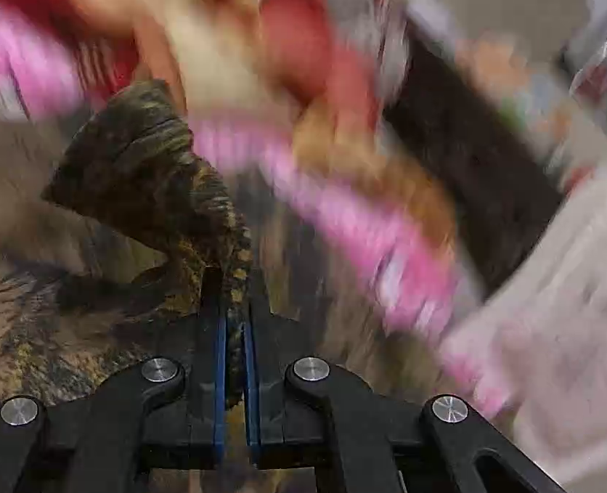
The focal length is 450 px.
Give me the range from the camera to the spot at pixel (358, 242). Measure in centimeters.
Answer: It's 42.7 cm away.
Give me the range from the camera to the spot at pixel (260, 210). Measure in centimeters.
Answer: It's 30.5 cm away.
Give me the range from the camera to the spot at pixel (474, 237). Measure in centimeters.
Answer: It's 117.7 cm away.
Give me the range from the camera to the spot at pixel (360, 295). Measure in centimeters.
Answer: It's 35.7 cm away.
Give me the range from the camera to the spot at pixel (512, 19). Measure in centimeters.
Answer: It's 164.8 cm away.
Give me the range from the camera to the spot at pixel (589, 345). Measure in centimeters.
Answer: It's 63.2 cm away.
